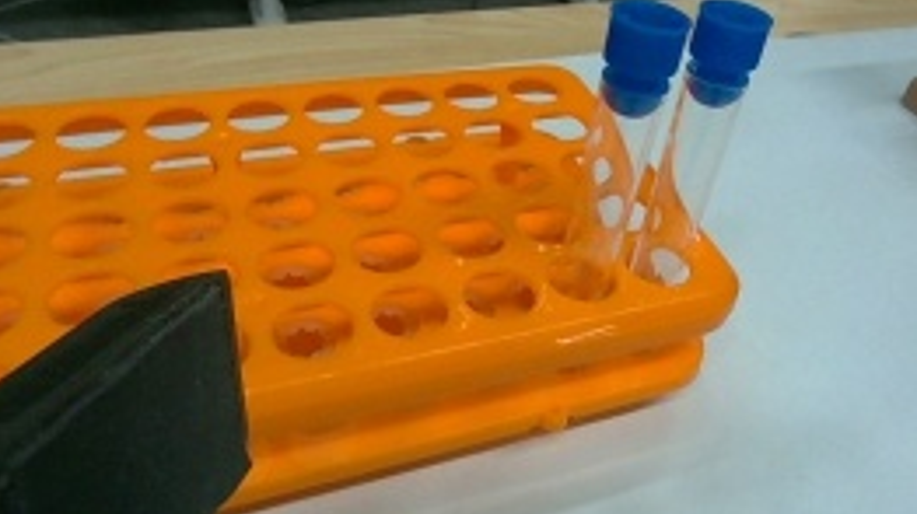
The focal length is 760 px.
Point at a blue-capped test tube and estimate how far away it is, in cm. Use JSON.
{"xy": [729, 36], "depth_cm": 15.9}
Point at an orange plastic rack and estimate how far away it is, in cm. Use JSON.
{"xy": [376, 194], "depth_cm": 21.3}
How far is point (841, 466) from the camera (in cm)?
22.2
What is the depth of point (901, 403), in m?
0.24
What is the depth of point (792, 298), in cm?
27.3
